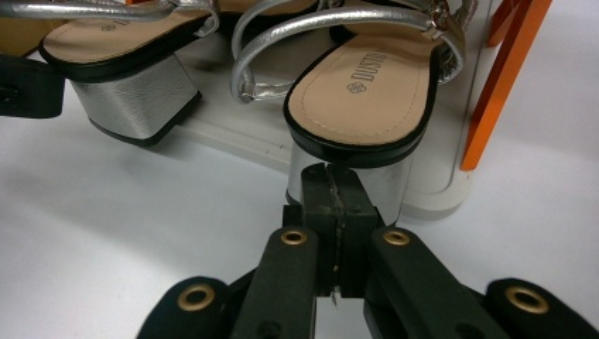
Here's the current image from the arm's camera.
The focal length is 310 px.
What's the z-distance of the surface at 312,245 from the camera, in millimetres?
66 mm
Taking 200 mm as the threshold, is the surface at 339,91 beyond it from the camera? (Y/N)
N
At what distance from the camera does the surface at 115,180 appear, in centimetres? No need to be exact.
19 cm
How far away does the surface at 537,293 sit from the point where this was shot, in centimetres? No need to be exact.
6 cm
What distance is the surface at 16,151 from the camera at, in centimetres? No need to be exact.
21 cm
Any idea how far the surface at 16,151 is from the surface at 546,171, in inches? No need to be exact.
13 in
